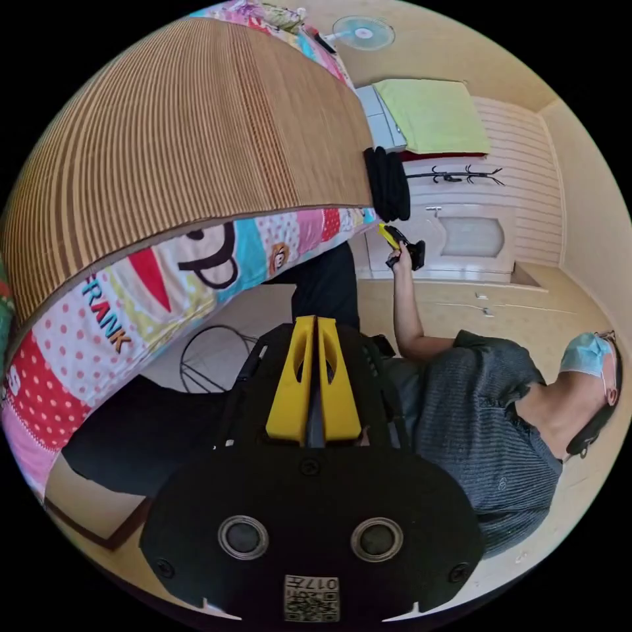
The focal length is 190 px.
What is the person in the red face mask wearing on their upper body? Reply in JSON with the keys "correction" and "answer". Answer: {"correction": "The face mask is light blue, not red.", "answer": "a dark grey short-sleeved top"}
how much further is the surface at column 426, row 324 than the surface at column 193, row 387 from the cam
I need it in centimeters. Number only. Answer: 41.7
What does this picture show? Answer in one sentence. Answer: A fisheye view from a black gripper with yellow jaws shows a room with a bed covered by a striped brown mat and a person in a face mask holding another yellow-and-black device.
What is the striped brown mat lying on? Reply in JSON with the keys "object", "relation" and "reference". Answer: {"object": "striped brown mat", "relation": "on", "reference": "bed with colourful patterned bedding"}
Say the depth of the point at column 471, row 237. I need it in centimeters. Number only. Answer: 180.2
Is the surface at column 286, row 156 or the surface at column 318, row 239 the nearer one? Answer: surface at column 286, row 156
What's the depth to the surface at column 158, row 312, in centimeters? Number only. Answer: 18.1
